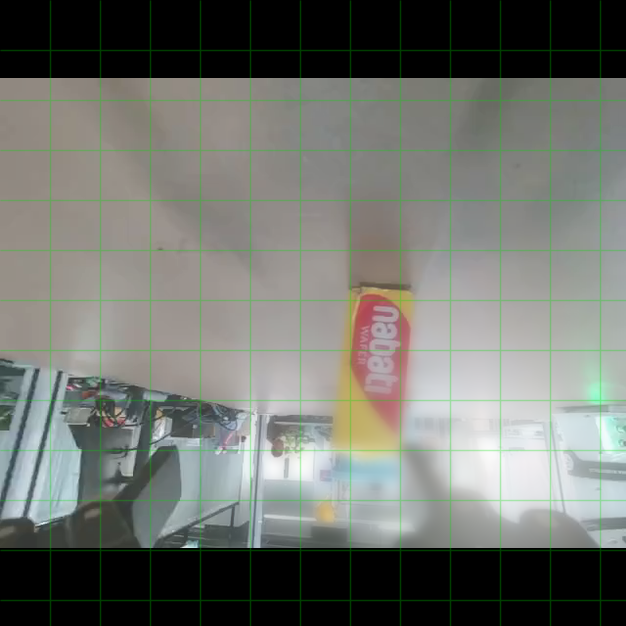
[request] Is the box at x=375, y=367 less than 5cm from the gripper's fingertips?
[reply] nope
